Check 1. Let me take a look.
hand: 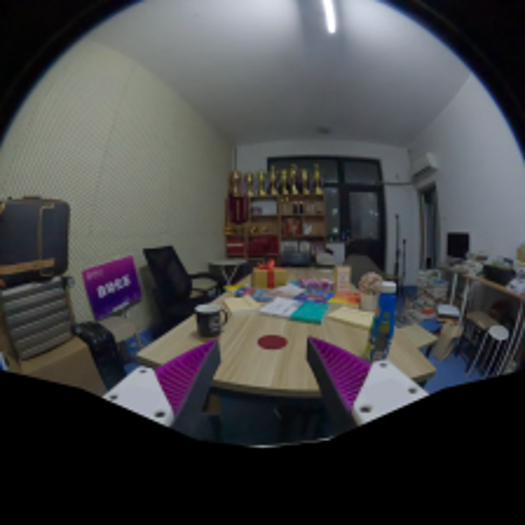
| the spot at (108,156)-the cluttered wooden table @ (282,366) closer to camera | The cluttered wooden table @ (282,366) |
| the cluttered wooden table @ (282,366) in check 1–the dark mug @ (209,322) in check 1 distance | 0.25 m |
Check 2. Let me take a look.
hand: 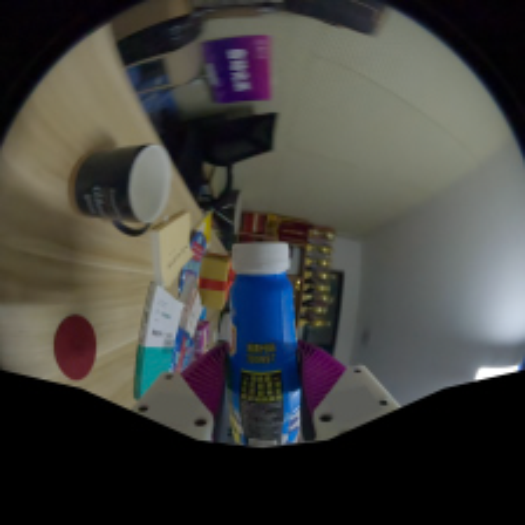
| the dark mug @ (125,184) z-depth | 0.13 m |
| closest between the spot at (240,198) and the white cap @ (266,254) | The white cap @ (266,254) |
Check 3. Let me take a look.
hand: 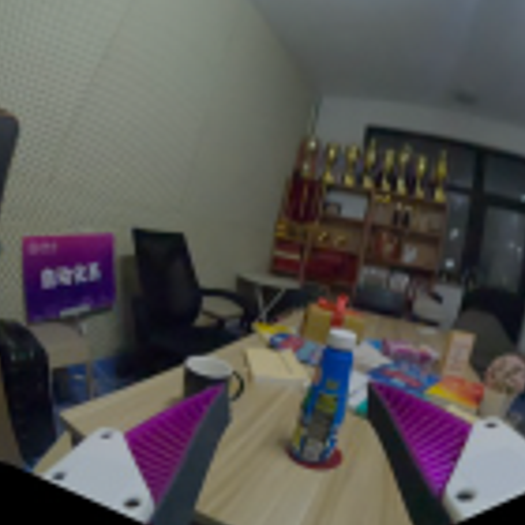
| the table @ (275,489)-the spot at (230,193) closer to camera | The table @ (275,489) |
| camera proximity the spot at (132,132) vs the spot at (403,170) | The spot at (132,132) |
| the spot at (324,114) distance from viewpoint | 3.77 m |
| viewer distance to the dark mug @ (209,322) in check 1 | 0.58 m |
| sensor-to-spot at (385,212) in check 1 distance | 3.42 m |
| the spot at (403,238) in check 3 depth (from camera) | 3.22 m |
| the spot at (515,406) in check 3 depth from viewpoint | 2.05 m |
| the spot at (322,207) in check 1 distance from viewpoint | 3.41 m |
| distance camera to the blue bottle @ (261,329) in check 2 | 0.11 m |
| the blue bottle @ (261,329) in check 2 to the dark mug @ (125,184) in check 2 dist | 0.15 m |
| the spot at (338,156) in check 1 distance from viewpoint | 3.42 m |
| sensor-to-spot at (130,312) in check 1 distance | 1.62 m |
